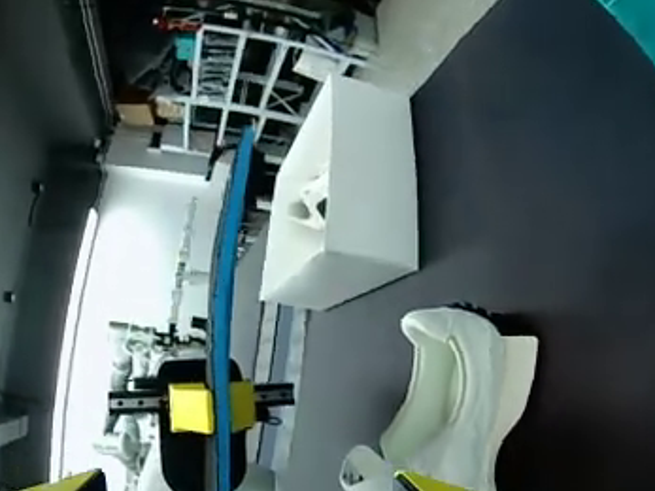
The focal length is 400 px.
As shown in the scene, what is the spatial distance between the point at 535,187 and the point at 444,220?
158mm

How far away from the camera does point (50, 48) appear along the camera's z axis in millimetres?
2850

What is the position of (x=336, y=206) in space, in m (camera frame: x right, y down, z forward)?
(0.013, -0.050, 0.509)

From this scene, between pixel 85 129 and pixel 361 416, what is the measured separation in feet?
16.725

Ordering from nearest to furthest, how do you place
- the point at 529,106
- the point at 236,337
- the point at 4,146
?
the point at 529,106 < the point at 236,337 < the point at 4,146

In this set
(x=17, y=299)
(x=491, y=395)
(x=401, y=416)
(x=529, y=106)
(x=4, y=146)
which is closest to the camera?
(x=491, y=395)

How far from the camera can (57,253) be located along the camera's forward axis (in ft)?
13.535

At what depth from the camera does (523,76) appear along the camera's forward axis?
0.382 metres

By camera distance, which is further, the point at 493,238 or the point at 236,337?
the point at 236,337

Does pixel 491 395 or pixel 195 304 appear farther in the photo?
pixel 195 304

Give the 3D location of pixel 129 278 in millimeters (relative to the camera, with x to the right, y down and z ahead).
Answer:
(-2387, 336, 4380)

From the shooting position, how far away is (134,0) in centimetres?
281.2

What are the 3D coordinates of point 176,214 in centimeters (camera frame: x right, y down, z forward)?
(-186.3, -44.0, 473.5)

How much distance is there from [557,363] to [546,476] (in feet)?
0.307

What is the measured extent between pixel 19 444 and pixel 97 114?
4.377 m

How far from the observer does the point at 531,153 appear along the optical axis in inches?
14.40

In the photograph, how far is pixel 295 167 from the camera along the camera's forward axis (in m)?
0.829

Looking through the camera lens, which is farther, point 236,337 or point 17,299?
point 17,299

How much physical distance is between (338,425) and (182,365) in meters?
0.463

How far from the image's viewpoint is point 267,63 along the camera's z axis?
397.7 centimetres

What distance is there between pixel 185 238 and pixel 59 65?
2.404 meters

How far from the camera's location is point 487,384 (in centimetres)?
29.1

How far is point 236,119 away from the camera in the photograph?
15.107 feet
